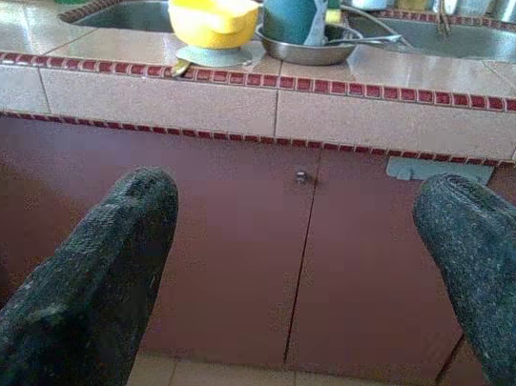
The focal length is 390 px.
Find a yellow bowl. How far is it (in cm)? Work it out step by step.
Pixel: (212, 21)
Opposite edges: (169, 16), (255, 25)
Span in the image = √((255 - 169)² + (25 - 16)²) = 86 px
Real span ≈ 9.8 cm
Distance from the camera = focal length × real span / span in the image = 390 × 9.8 / 86 = 44.4 cm
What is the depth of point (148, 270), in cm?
8.0
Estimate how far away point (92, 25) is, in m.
0.693
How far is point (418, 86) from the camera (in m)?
0.446
